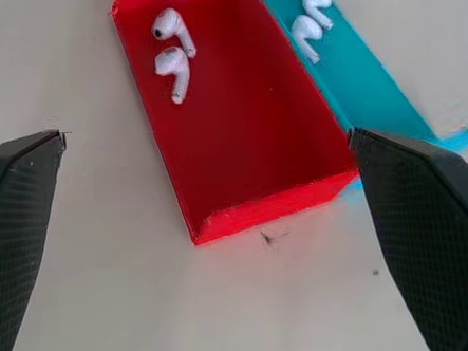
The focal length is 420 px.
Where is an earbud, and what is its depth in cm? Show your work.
Position in the image: (171, 60)
Edge pixels: (163, 51), (186, 90)
Apparent span = √((186 − 163)² + (90 − 51)²) = 45 px
Real span ≈ 2.9 cm
Distance = focal length × real span / apparent span = 420 × 2.9 / 45 = 27.1 cm
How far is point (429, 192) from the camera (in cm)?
7.1
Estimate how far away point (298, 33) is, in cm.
29.2
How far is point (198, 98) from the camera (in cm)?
26.7
